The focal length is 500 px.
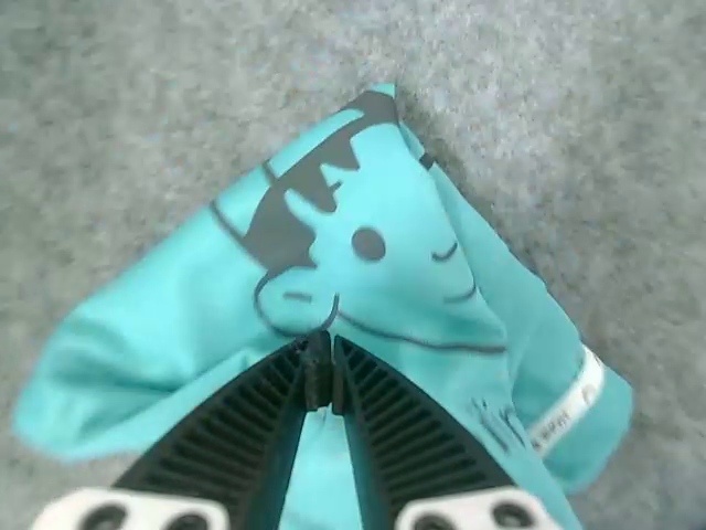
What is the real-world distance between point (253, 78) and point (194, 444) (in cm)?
11.7

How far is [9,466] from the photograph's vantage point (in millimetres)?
189

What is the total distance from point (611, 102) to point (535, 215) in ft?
0.149

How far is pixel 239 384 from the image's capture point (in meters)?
0.106

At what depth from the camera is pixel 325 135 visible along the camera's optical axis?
0.465ft

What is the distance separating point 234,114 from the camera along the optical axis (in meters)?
0.163

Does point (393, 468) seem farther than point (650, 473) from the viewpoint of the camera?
No

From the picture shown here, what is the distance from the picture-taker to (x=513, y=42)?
0.539 feet

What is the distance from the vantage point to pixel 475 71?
165 millimetres

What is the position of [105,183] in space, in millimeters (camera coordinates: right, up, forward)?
(-86, 27, 166)

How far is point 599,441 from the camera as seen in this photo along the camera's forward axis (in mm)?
177

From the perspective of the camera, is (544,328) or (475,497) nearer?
(475,497)

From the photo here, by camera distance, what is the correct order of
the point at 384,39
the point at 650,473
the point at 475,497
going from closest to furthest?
the point at 475,497 → the point at 384,39 → the point at 650,473

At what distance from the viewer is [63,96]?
158 millimetres

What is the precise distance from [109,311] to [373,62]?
111mm

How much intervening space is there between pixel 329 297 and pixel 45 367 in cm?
8.2

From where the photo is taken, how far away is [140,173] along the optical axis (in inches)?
6.51

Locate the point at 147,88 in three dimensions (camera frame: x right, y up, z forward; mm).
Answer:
(-69, 56, 159)

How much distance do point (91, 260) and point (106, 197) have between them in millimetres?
23

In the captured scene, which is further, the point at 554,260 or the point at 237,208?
the point at 554,260

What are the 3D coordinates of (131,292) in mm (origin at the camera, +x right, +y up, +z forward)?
(-65, -7, 139)

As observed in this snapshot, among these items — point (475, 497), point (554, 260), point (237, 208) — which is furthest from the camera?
point (554, 260)

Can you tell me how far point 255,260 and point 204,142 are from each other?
5.1 cm
